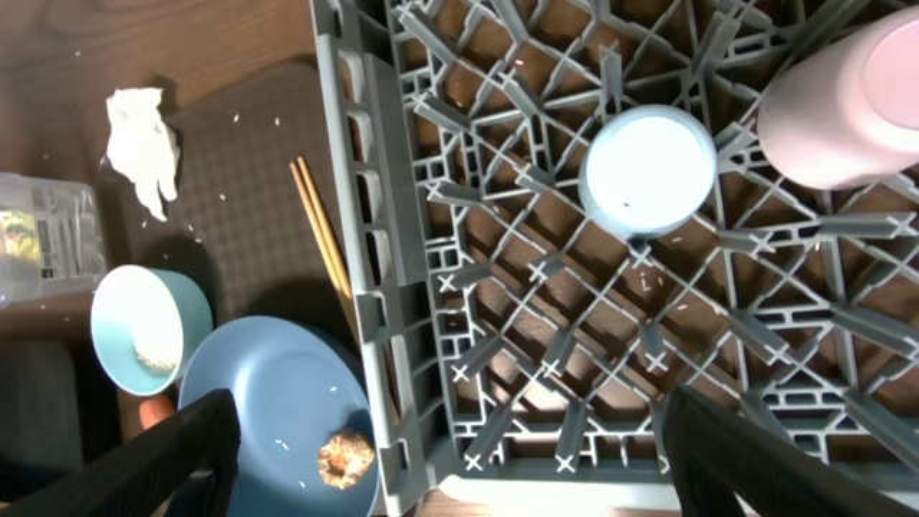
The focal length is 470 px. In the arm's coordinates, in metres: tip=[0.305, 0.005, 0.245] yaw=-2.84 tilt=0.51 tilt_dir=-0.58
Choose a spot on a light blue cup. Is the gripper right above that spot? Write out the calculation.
Light blue cup: at (649, 171)
Spot straight below the gripper: (575, 291)
Gap right in the picture ~ 0.043 m
Gap up in the picture ~ 0.069 m
Picture right, in the arm's axes = (cos(yaw), sin(yaw)) = (cos(-2.84), sin(-2.84)) = (-0.955, -0.297)
Picture up, in the arm's axes = (-sin(yaw), cos(yaw)) = (0.297, -0.955)
Move = gap right * picture right + gap up * picture up = 0.043 * (-0.955, -0.297) + 0.069 * (0.297, -0.955) = (-0.021, -0.079) m
Goal = tip + move = (0.305, 0.005) + (-0.021, -0.079) = (0.284, -0.074) m
Length of the move = sqrt((-0.021)**2 + (-0.079)**2) = 0.082 m
Lined up (within 0.02 m)? 0.082 >= 0.02, so no
